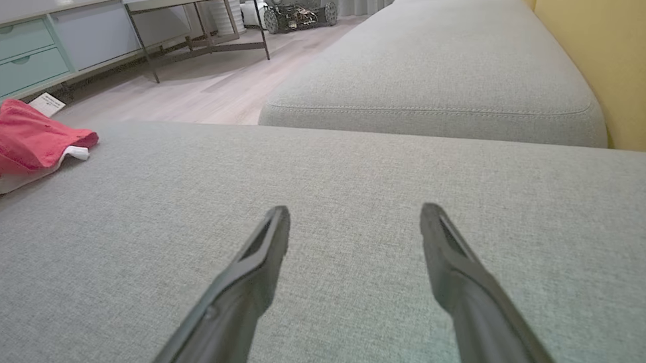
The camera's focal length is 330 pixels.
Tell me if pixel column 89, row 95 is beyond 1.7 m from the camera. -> yes
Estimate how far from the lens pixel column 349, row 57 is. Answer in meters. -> 0.645
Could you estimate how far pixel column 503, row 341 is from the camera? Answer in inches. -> 2.3
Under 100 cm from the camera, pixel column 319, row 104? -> yes
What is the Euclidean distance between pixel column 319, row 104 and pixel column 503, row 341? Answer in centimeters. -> 51.3
